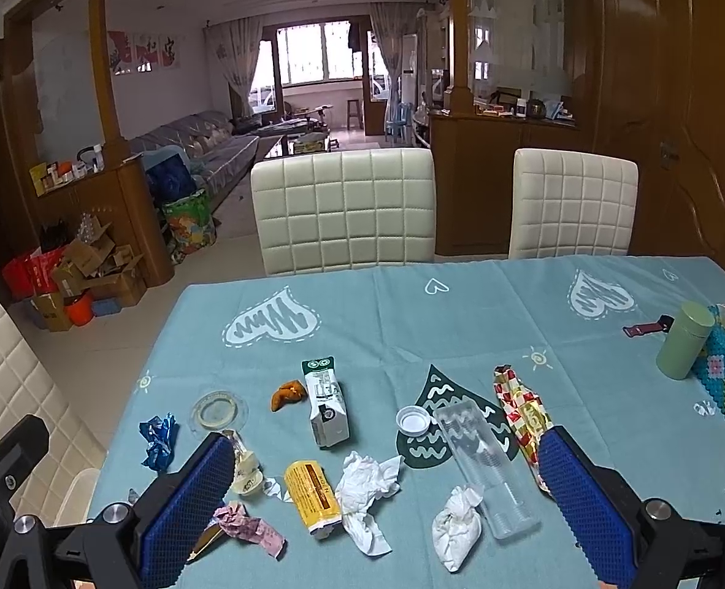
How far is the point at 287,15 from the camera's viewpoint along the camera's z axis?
456.1 centimetres

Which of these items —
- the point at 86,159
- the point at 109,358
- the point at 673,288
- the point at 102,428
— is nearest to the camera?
the point at 673,288

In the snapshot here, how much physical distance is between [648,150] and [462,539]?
186.3 cm

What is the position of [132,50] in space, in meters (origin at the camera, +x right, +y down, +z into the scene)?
(-2.463, -2.631, 2.814)

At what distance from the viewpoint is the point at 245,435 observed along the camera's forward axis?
16.87 inches

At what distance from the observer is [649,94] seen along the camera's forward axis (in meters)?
1.20

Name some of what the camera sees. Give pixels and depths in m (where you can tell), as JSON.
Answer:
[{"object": "white tissue", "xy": [367, 486], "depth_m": 0.344}, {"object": "white wad", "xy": [456, 526], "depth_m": 0.300}, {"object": "green cup", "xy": [683, 342], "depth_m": 0.401}, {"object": "red-gold wrapper", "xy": [521, 406], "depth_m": 0.418}, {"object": "clear plastic tray", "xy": [487, 470]}]

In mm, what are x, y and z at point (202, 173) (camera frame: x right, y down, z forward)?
(-1435, -1097, 3059)

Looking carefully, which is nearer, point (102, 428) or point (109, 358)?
point (102, 428)

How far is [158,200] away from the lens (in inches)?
98.43

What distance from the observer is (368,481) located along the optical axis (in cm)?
35.1

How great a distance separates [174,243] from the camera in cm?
257.0

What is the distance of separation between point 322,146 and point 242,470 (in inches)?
130.87

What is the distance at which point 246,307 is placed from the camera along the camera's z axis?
656mm

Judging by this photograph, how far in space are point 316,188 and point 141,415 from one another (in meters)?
0.56

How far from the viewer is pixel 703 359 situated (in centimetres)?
40.8

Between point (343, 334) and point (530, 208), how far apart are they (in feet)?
1.85
